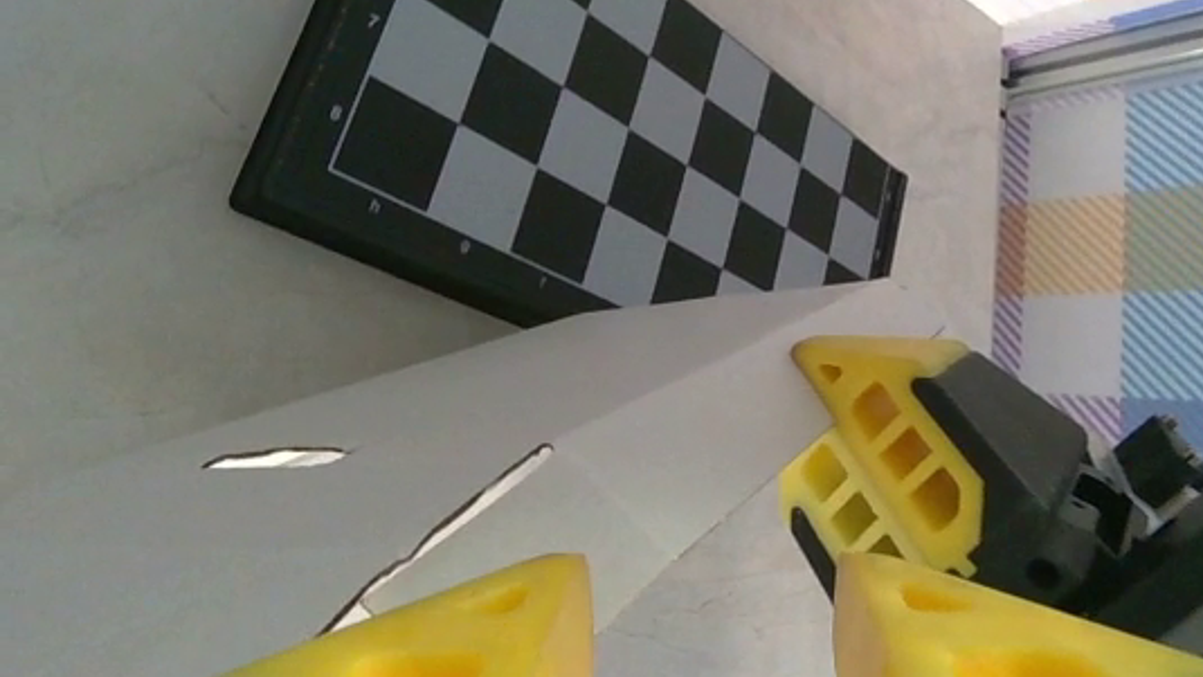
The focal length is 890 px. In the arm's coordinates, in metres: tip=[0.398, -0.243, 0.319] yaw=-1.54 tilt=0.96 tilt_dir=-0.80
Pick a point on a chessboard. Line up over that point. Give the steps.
Chessboard: pixel (597, 95)
Going straight down, the gripper lands at: (459, 543)
Error right in the picture: about 0.179 m
Error up in the picture: about 0.155 m
Picture right, in the arm's axes = (cos(yaw), sin(yaw)) = (cos(-1.54), sin(-1.54)) = (0.031, -1.000)
Picture up, in the arm's axes = (-sin(yaw), cos(yaw)) = (1.000, 0.031)
Move = error right * picture right + error up * picture up = 0.179 * (0.031, -1.000) + 0.155 * (1.000, 0.031) = (0.161, -0.174) m
Goal = tip + move = (0.398, -0.243) + (0.161, -0.174) = (0.559, -0.417) m
Distance to move = sqrt(0.161^2 + (-0.174)^2) = 0.237 m
Already lined up (within 0.02 m)? 0.237 >= 0.02, so no
